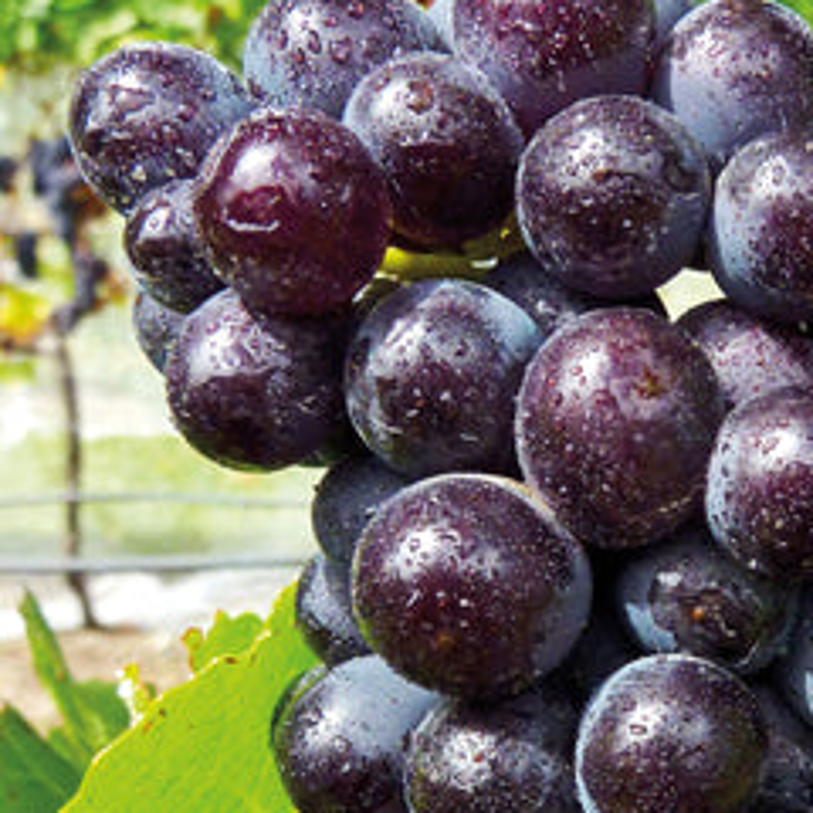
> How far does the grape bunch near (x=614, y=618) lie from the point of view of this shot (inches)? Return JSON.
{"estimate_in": 10.9}
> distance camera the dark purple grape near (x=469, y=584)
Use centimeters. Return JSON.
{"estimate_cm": 25.3}
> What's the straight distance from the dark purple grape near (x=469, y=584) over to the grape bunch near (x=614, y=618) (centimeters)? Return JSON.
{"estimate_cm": 3.0}
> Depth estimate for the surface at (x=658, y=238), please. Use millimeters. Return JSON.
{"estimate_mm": 261}
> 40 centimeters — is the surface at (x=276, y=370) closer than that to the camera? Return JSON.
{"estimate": true}
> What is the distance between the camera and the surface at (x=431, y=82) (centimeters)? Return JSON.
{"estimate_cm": 25.8}
